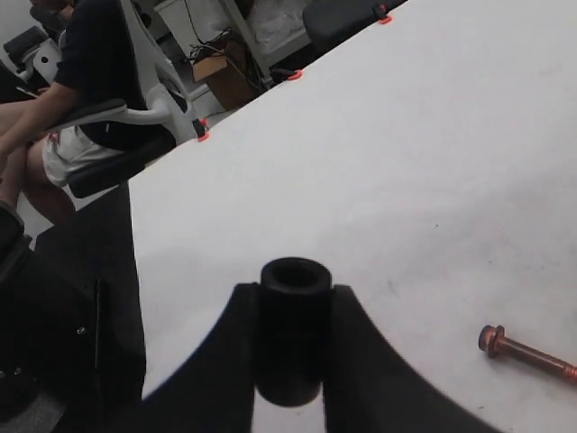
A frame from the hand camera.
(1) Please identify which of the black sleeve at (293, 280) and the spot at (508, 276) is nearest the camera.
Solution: The black sleeve at (293, 280).
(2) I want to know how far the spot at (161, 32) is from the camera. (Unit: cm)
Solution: ~276.5 centimetres.
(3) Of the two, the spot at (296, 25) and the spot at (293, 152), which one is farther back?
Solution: The spot at (296, 25).
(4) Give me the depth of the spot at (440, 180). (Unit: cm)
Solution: ~38.4 centimetres.
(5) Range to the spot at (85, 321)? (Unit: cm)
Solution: ~44.4 centimetres.
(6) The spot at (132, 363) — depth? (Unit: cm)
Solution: ~38.9 centimetres.
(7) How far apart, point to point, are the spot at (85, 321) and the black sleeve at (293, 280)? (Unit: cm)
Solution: ~40.2 centimetres.
